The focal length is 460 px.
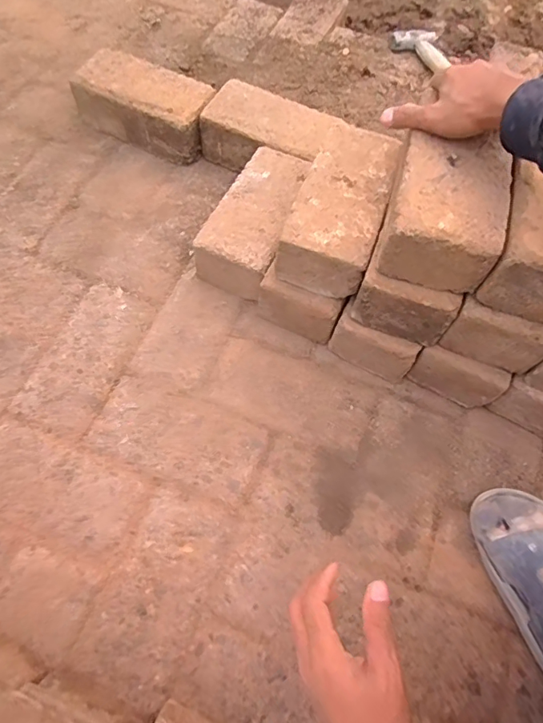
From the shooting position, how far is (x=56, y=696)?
1.248ft

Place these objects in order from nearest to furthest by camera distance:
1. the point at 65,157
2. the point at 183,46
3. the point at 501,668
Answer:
the point at 501,668
the point at 65,157
the point at 183,46

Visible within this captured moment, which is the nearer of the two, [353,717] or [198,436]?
[353,717]

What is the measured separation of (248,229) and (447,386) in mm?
322

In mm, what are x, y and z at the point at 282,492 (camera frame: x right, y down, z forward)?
(13, 155, 548)

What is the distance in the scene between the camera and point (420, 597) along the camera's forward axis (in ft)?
1.669

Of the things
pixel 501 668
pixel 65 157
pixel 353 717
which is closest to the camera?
pixel 353 717

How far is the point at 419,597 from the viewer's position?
0.508 meters

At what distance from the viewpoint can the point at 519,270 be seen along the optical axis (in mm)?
414

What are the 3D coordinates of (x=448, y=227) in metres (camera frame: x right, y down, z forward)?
(0.160, -0.121, 0.420)

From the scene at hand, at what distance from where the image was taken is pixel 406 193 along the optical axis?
43.6cm

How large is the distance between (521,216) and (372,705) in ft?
1.366

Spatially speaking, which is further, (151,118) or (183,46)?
(183,46)

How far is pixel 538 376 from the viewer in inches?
20.17

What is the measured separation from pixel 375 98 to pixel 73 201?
564 millimetres

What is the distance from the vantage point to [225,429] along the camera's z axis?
1.893 feet

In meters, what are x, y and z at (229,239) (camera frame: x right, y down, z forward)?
(-0.054, -0.156, 0.594)

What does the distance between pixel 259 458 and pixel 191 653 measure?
212mm

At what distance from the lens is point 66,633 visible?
0.471 meters

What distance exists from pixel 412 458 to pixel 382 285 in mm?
225

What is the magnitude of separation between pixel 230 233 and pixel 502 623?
550mm

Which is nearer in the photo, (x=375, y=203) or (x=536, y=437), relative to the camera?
(x=375, y=203)

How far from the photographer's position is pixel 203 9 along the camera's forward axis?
0.940 meters
